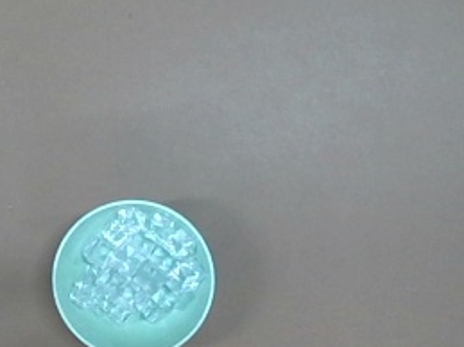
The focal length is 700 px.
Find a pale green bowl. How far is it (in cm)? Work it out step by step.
Position in the image: (137, 338)
Opposite edges: (52, 279), (214, 279)
Apparent span = 214 - 52 = 162 px
Physical span ≈ 13.8 cm
Distance from the camera = focal length × physical span / apparent span = 700 × 13.8 / 162 = 59.6 cm
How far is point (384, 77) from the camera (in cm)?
60.8
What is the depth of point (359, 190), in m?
0.620
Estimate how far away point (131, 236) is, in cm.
60.1
